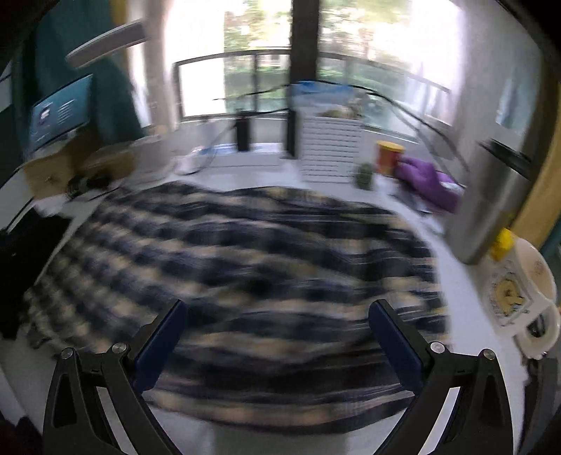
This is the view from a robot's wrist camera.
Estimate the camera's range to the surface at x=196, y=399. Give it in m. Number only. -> 0.104
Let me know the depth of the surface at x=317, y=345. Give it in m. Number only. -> 0.139
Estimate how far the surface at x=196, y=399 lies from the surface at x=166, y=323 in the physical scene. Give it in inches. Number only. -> 2.7
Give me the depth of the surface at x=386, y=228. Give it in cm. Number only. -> 17.9
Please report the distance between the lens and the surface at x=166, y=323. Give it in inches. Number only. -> 3.3
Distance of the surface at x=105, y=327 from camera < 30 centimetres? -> yes
